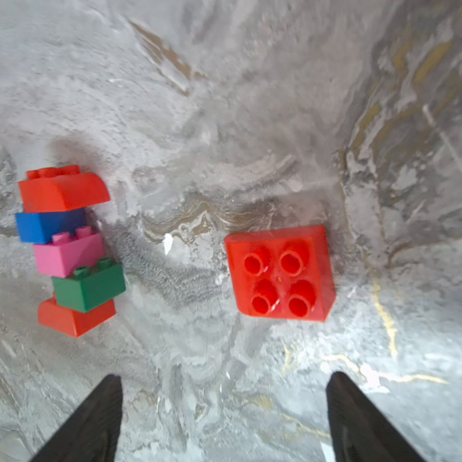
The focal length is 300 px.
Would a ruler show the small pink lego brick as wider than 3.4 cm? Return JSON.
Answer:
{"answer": false}
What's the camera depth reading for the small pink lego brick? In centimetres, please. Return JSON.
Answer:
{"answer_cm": 19.1}
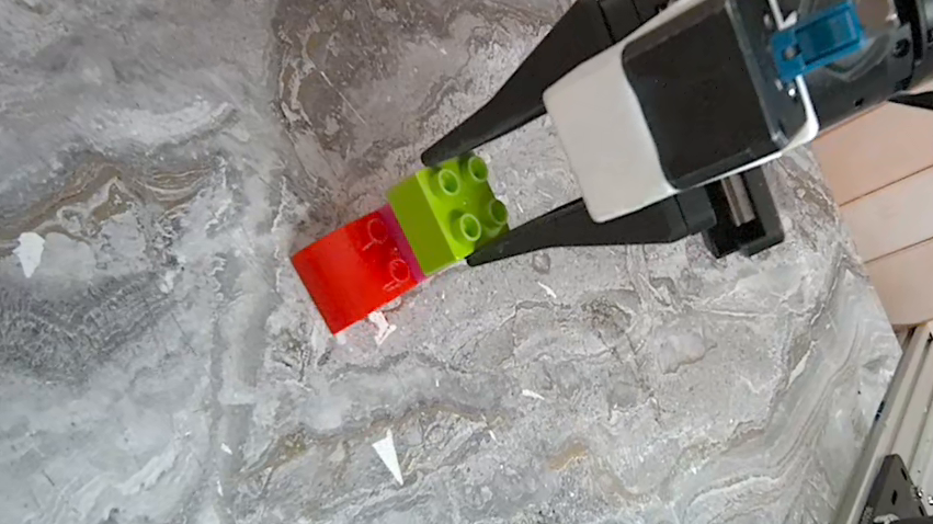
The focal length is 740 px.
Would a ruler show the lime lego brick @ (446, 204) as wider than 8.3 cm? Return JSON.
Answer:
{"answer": false}
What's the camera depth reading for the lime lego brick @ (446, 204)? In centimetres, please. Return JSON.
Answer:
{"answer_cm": 25.5}
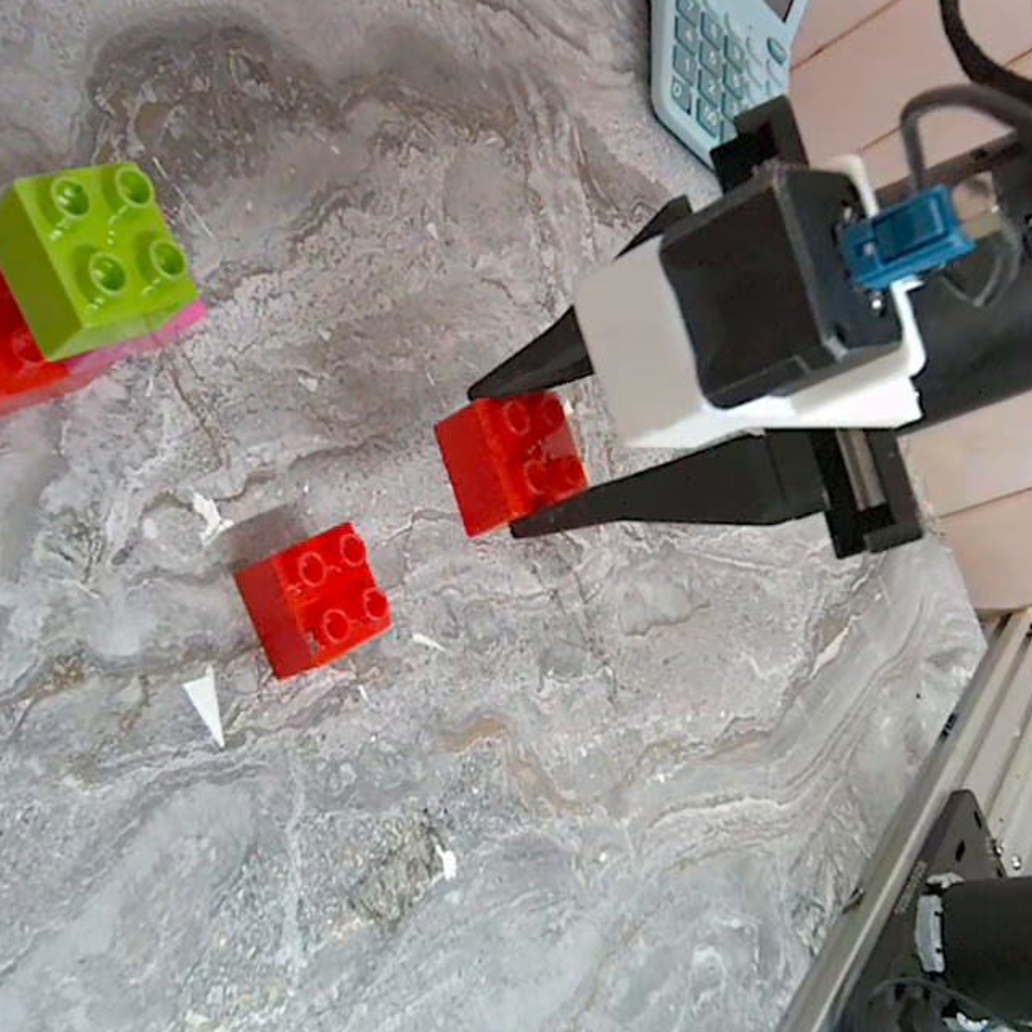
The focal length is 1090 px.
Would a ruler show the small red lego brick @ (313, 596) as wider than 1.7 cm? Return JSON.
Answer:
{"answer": true}
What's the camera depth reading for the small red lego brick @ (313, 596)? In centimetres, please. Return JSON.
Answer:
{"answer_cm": 29.9}
